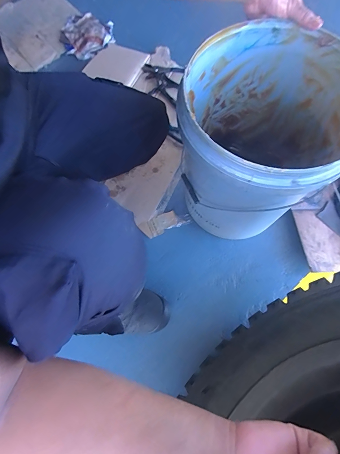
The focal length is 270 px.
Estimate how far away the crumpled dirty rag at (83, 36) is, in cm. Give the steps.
Opposite edges: (59, 39), (114, 39)
Real size ≈ 19.3 cm
Size in pixels = 114 − 59 = 55 px
Depth = focal length × real size ÷ size in pixels = 270 × 19.3 ÷ 55 = 94.7 cm
